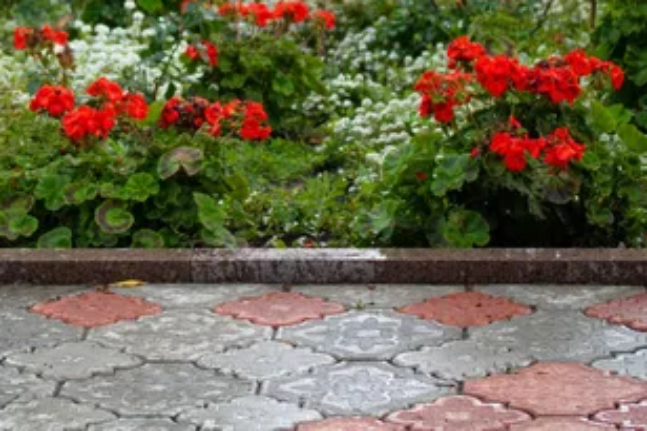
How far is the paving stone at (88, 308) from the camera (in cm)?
535.2
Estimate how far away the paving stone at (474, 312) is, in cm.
529.3
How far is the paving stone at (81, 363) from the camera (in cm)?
498.8
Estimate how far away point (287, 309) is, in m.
5.336
